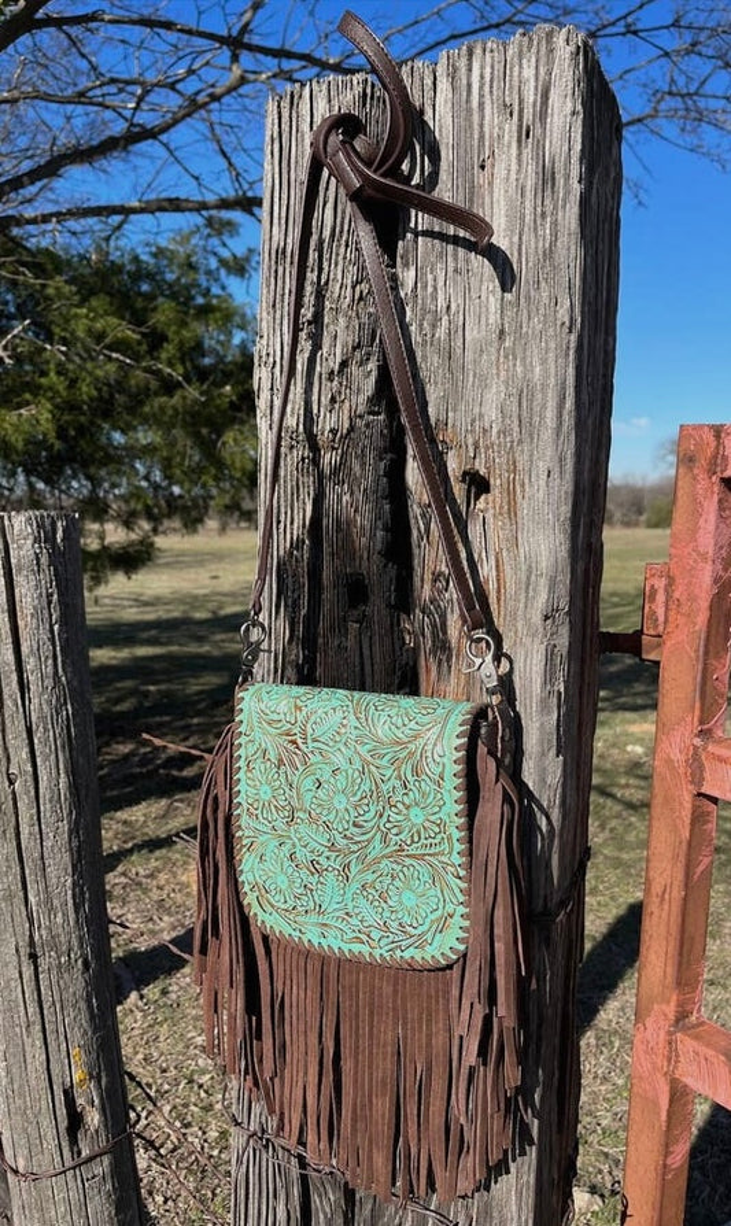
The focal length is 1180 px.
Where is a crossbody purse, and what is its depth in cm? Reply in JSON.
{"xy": [368, 835], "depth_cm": 96.2}
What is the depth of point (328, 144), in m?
0.96
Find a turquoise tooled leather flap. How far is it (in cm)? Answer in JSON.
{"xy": [355, 820], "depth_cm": 96.6}
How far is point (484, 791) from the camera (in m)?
0.93
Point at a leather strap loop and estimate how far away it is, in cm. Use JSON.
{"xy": [361, 194], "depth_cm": 95.4}
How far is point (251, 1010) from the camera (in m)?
1.06
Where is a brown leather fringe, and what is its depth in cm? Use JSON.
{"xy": [372, 1022], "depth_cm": 99.4}
